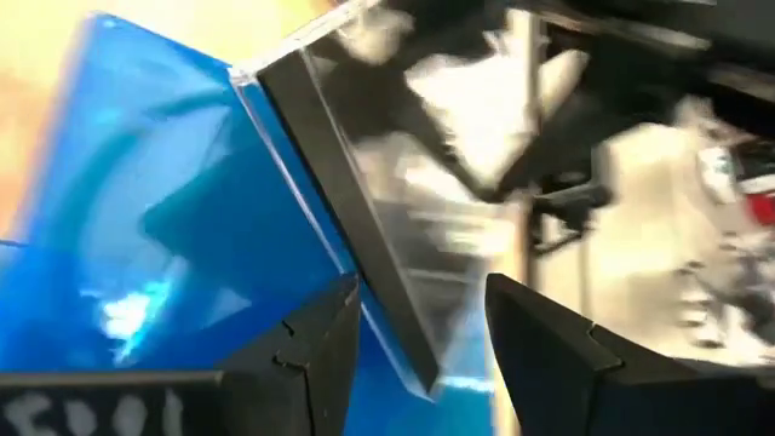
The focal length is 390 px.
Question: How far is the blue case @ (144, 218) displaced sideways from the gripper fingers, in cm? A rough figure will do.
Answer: 9 cm to the left

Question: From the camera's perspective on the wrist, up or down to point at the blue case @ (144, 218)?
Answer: up

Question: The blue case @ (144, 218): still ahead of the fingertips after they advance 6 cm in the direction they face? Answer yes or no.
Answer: no

